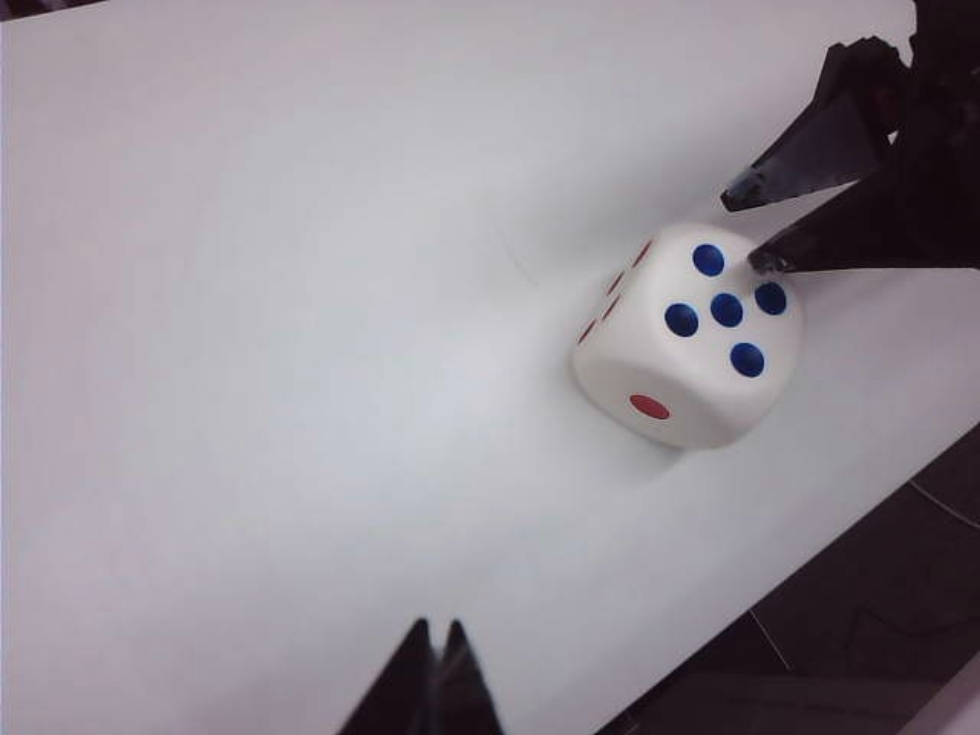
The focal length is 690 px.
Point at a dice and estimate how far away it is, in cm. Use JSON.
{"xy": [685, 352], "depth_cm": 28.9}
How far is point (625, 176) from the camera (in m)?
0.418
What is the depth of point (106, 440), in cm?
31.5
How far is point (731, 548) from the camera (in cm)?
36.5
